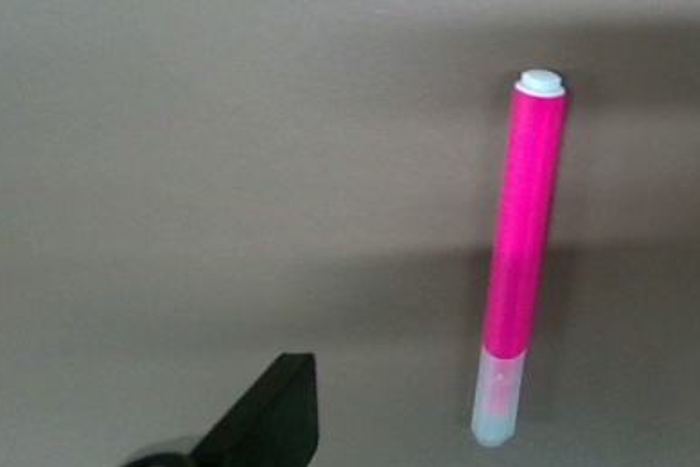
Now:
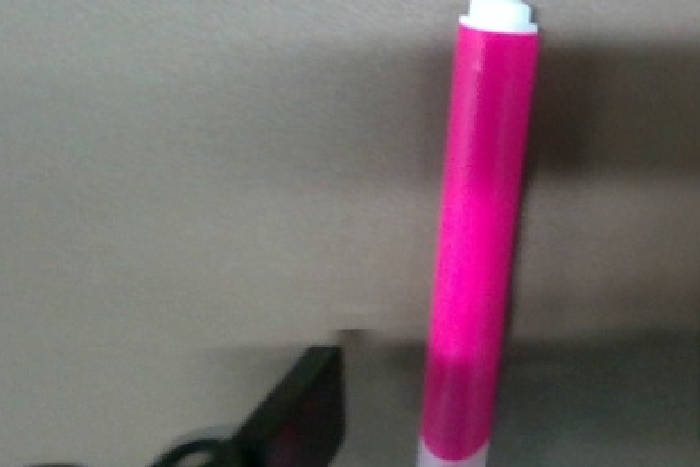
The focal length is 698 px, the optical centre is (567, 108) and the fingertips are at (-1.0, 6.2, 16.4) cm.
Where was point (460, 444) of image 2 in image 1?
[509, 347]
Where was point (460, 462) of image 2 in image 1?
[509, 360]
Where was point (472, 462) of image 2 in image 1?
[517, 360]
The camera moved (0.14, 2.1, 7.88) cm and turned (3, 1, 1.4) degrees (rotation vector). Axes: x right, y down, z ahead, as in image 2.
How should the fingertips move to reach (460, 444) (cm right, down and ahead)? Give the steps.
Same point in image 1: (509, 347)
Lens distortion: small
Without the rotation = (509, 347) rotated by (-3, -1, -1.4) degrees = (502, 391)
Shift in y = 391 − 444 = -53 px
Pixels from centre = 391 − 108 = 283 px
Depth = (focal length × move down − pixels from centre × move ahead) ÷ shift = (698 × 2.1 − 283 × 7.88) ÷ (-53) = (1465.8 − 2230.04) ÷ (-53) = -764.24 ÷ (-53) = 14.4 cm
Right of the camera = (x − centre x) × depth ÷ focal length = (460 − 567) × 14.4 ÷ 698 = -2.2 cm
Down from the camera = (y − centre y) × depth ÷ focal length = (444 − 108) × 14.4 ÷ 698 = 6.9 cm
Offset = (right, down, depth) − fingertips = (-2.2, 6.9, 14.4) − (-1.0, 6.2, 16.4) = (-1.2, 0.7, -2.0) cm
Would the fingertips close on that exact spot? yes
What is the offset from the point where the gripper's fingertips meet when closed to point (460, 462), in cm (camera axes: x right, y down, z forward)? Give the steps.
Same point in image 1: (509, 360)
Lens distortion: small
Without the rotation = (509, 360) rotated by (-3, -1, -1.4) degrees = (502, 404)
Shift in y = 404 − 462 = -58 px
Pixels from centre = 404 − 108 = 296 px
Depth = (focal length × move down − pixels from centre × move ahead) ÷ shift = (698 × 2.1 − 296 × 7.88) ÷ (-58) = (1465.8 − 2332.48) ÷ (-58) = -866.68 ÷ (-58) = 14.9 cm
Right of the camera = (x − centre x) × depth ÷ focal length = (460 − 567) × 14.9 ÷ 698 = -2.3 cm
Down from the camera = (y − centre y) × depth ÷ focal length = (462 − 108) × 14.9 ÷ 698 = 7.6 cm
Offset = (right, down, depth) − fingertips = (-2.3, 7.6, 14.9) − (-1.0, 6.2, 16.4) = (-1.3, 1.4, -1.5) cm
Would the fingertips close on that exact spot? maybe
